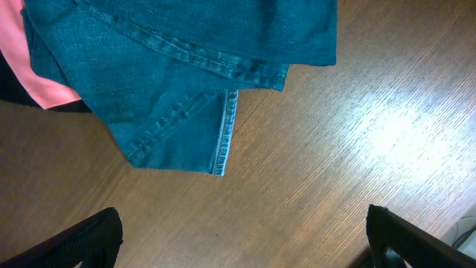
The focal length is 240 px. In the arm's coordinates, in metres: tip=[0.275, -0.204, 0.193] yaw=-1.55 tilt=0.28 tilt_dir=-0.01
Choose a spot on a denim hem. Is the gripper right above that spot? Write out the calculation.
Denim hem: pixel (232, 93)
Where the gripper would land: (235, 137)
Offset right in the picture ~ -0.004 m
Offset up in the picture ~ 0.052 m
Picture right, in the arm's axes = (cos(yaw), sin(yaw)) = (cos(-1.55), sin(-1.55)) = (0.021, -1.000)
Picture up, in the arm's axes = (-sin(yaw), cos(yaw)) = (1.000, 0.021)
Move = offset right * picture right + offset up * picture up = -0.004 * (0.021, -1.000) + 0.052 * (1.000, 0.021) = (0.052, 0.005) m
Target = tip + move = (0.275, -0.204) + (0.052, 0.005) = (0.327, -0.199) m
Distance to move = sqrt(0.052**2 + 0.005**2) = 0.052 m
Lined up (within 0.02 m)? 0.052 >= 0.02, so no
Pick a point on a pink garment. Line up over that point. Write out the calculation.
Pink garment: pixel (52, 95)
Where the gripper would land: (235, 137)
Offset right in the picture ~ -0.182 m
Offset up in the picture ~ 0.049 m
Picture right, in the arm's axes = (cos(yaw), sin(yaw)) = (cos(-1.55), sin(-1.55)) = (0.021, -1.000)
Picture up, in the arm's axes = (-sin(yaw), cos(yaw)) = (1.000, 0.021)
Move = offset right * picture right + offset up * picture up = -0.182 * (0.021, -1.000) + 0.049 * (1.000, 0.021) = (0.045, 0.183) m
Target = tip + move = (0.275, -0.204) + (0.045, 0.183) = (0.320, -0.021) m
Distance to move = sqrt(0.045**2 + 0.183**2) = 0.188 m
Lined up already (within 0.02 m)? 0.188 >= 0.02, so no
